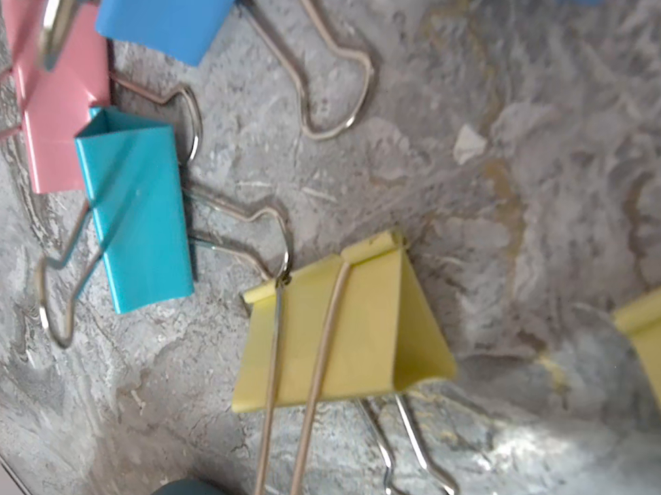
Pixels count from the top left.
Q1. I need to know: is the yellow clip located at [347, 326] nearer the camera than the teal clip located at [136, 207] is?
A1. Yep.

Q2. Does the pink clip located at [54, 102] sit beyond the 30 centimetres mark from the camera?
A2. Nope.

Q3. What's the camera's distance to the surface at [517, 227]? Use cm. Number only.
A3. 8.9

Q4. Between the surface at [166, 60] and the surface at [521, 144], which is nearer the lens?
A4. surface at [521, 144]

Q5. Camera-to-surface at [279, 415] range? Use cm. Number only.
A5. 14.4

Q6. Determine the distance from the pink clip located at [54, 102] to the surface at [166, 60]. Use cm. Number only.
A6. 3.6

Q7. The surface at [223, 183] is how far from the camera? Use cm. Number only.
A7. 12.9

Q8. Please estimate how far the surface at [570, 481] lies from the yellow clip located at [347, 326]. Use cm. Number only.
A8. 5.6

